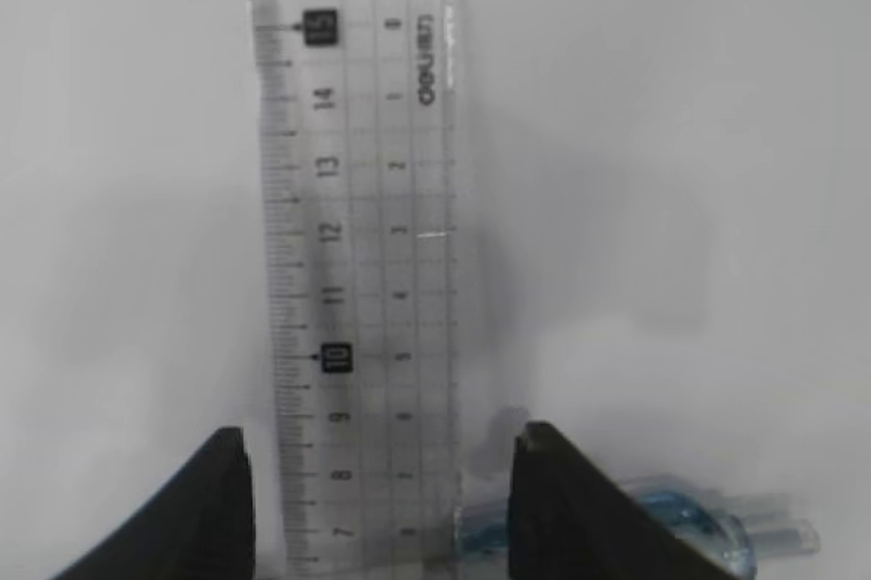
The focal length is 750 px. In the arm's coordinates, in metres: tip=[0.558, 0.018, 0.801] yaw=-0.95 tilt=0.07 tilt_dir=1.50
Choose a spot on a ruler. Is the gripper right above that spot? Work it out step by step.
Ruler: pixel (352, 58)
Spot straight below the gripper: (378, 425)
Gap right in the picture ≈ -0.004 m
Gap up in the picture ≈ 0.058 m
Picture right, in the arm's axes = (cos(yaw), sin(yaw)) = (cos(-0.95), sin(-0.95)) = (0.582, -0.813)
Picture up, in the arm's axes = (-sin(yaw), cos(yaw)) = (0.813, 0.582)
Move = gap right × picture right + gap up × picture up = -0.004 × (0.582, -0.813) + 0.058 × (0.813, 0.582) = (0.045, 0.037) m
Goal = tip + move = (0.558, 0.018) + (0.045, 0.037) = (0.603, 0.055) m
Distance to move = √(0.045² + 0.037²) = 0.058 m
Lined up (within 0.02 m)? 0.058 ≥ 0.02, so no
